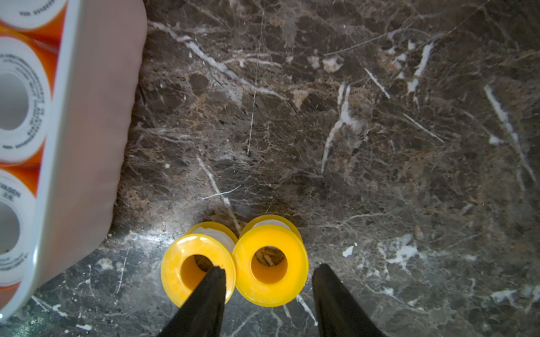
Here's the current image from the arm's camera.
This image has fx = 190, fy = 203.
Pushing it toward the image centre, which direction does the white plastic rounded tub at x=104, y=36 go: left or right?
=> Right
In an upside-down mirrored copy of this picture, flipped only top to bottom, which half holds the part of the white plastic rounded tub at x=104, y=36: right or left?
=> Left
